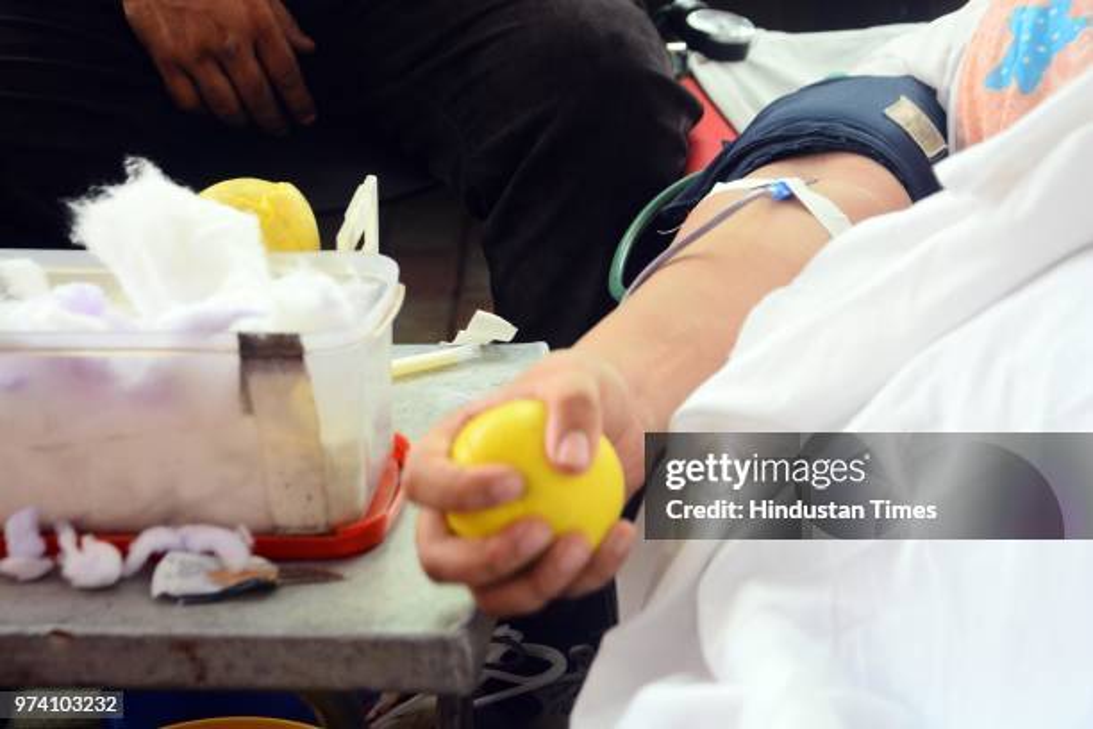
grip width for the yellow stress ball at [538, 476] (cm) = 7
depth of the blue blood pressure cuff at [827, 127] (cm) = 90
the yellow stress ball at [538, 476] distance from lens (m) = 0.62
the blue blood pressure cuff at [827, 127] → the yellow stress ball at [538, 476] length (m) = 0.36
